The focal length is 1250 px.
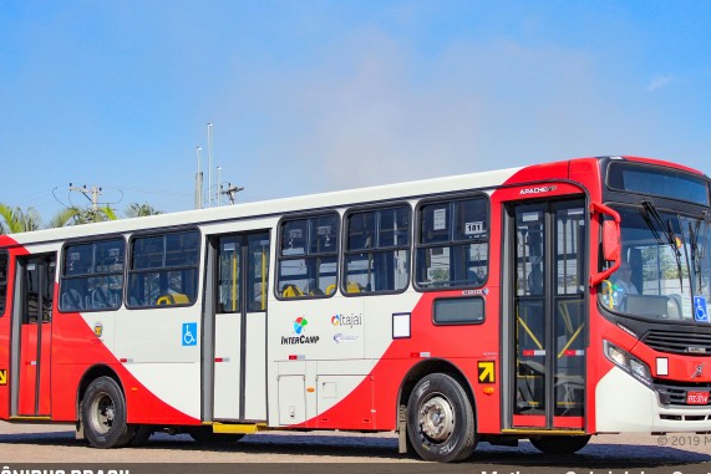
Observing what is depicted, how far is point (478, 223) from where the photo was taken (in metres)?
15.0

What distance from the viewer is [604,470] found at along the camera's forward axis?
543 inches

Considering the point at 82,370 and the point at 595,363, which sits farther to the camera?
the point at 82,370

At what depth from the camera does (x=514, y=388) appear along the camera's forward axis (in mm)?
14448

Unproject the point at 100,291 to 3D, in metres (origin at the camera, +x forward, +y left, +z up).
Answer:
(19.85, 4.06, -0.87)

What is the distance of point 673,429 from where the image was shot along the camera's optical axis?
44.7 ft

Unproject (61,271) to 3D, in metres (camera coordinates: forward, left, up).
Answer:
(20.56, 4.84, -0.57)

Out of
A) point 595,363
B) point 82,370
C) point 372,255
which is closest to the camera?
point 595,363

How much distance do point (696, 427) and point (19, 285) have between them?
12.1 metres

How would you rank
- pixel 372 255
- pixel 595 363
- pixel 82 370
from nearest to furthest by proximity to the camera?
pixel 595 363, pixel 372 255, pixel 82 370

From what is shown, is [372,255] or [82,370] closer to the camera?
[372,255]

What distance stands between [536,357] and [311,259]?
383 centimetres

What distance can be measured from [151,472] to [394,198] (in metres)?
4.55

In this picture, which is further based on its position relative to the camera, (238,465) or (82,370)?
(82,370)

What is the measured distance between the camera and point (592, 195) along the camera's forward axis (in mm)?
13932

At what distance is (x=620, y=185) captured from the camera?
1408 cm

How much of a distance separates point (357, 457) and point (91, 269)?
5.99 metres

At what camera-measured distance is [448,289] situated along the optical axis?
1518 cm

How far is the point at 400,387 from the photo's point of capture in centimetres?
1565

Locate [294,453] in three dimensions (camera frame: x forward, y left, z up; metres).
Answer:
(17.74, 0.87, -3.07)

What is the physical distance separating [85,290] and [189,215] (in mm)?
2613

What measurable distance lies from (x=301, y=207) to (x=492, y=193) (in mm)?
3242

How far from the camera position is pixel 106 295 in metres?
19.7
